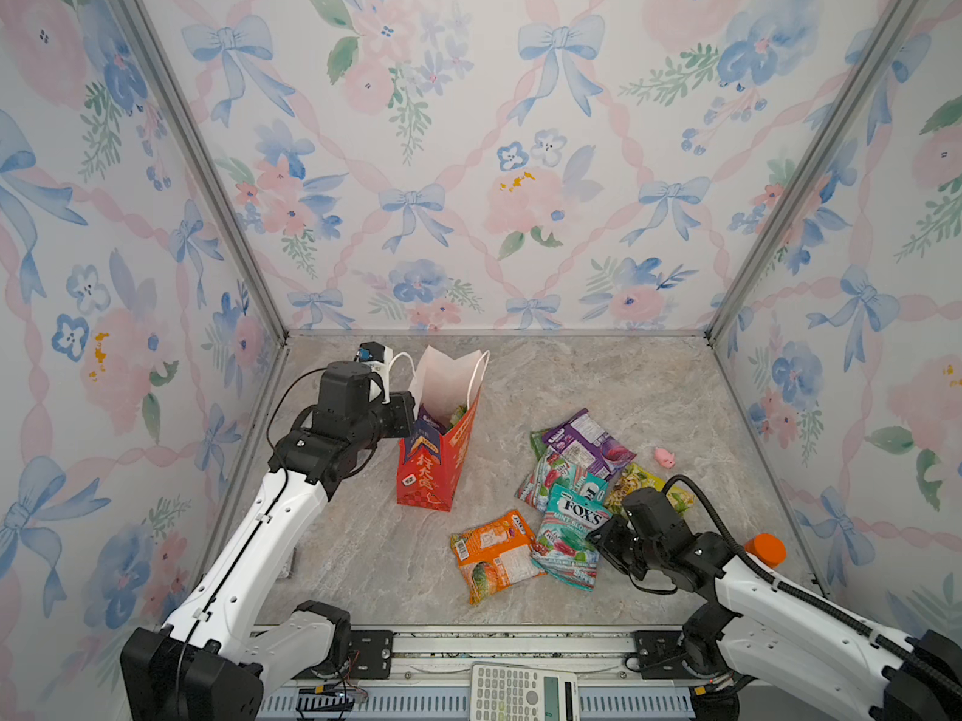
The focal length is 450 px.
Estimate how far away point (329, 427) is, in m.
0.57
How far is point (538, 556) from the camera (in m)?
0.83
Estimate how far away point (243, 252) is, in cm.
103.6
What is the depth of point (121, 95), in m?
0.71
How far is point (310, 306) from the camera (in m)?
1.20
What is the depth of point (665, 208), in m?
0.99
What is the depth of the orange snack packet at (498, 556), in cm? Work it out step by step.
Opposite edges: (458, 570), (538, 541)
Actual span ≈ 16.0 cm
Span in pixels = √((538 - 458)² + (570 - 541)²) = 85 px
Depth = focal length × actual span / span in pixels = 450 × 16.0 / 85 = 84.7 cm
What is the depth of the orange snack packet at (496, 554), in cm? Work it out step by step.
Opposite edges: (485, 522), (508, 586)
Actual span ≈ 12.0 cm
Span in pixels = √((508 - 485)² + (586 - 522)²) = 68 px
Depth = focal length × actual span / span in pixels = 450 × 12.0 / 68 = 79.4 cm
